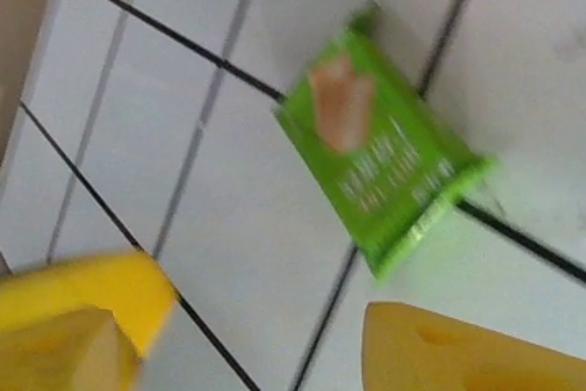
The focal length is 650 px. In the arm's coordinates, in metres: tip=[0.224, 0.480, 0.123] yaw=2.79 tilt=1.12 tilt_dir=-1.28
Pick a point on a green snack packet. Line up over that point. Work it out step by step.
Green snack packet: pixel (378, 146)
Spot straight below the gripper: (576, 331)
Error right in the image ≈ -0.038 m
Error up in the image ≈ 0.052 m
Image right, in the arm's axes = (cos(yaw), sin(yaw)) = (cos(2.79), sin(2.79)) = (-0.939, 0.344)
Image up, in the arm's axes = (-sin(yaw), cos(yaw)) = (-0.344, -0.939)
Move = error right × image right + error up × image up = -0.038 × (-0.939, 0.344) + 0.052 × (-0.344, -0.939) = (0.018, -0.062) m
Target = tip + move = (0.224, 0.480) + (0.018, -0.062) = (0.242, 0.418) m
Distance to move = √(0.018² + (-0.062)²) = 0.065 m
Lined up already (within 0.02 m)? 0.065 ≥ 0.02, so no
